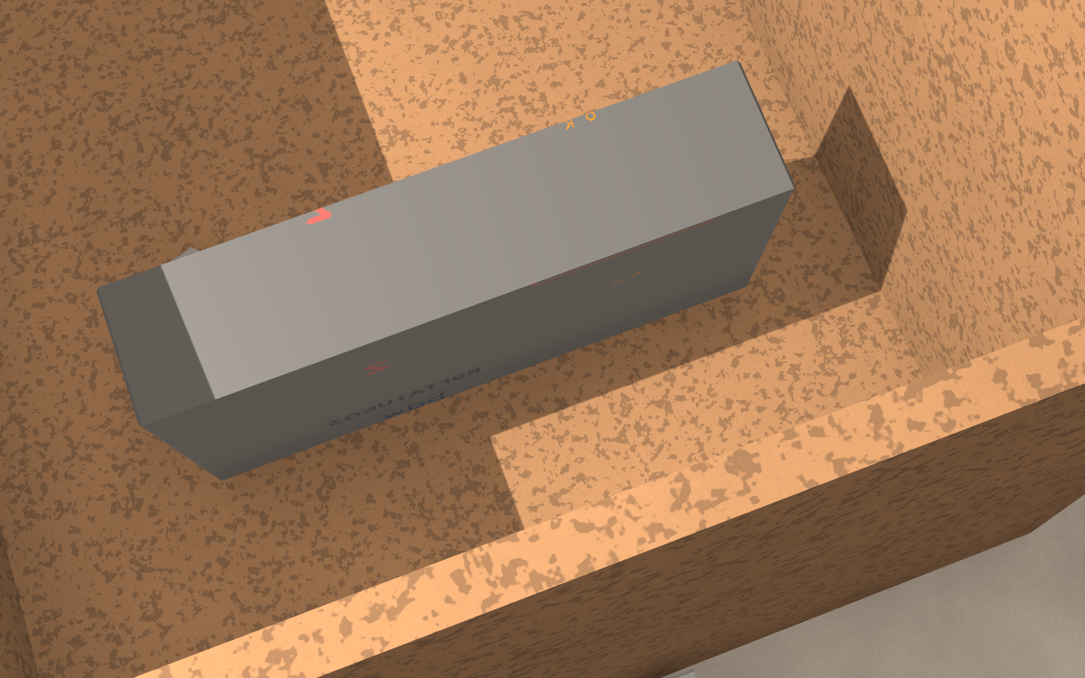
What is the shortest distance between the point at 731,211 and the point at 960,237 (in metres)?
0.062

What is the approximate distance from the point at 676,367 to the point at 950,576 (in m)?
0.103

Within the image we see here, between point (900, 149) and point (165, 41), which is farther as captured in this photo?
point (165, 41)

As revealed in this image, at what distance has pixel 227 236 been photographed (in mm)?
474

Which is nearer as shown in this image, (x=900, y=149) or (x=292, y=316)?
(x=292, y=316)

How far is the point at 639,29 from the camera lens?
0.494 meters

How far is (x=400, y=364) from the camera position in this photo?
1.296 ft

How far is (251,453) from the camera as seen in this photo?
0.429m

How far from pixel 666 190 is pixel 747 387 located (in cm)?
9.9

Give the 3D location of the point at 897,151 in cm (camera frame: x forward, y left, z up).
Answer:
(40.3, -9.8, 5.2)

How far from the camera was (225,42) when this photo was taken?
0.498 metres

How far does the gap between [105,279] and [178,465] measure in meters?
0.068

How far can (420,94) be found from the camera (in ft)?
1.603

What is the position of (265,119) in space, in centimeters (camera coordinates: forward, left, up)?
(48.8, 9.3, 7.4)

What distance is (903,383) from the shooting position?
17.71 inches

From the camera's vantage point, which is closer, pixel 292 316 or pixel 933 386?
pixel 933 386

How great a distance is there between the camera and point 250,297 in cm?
36.7
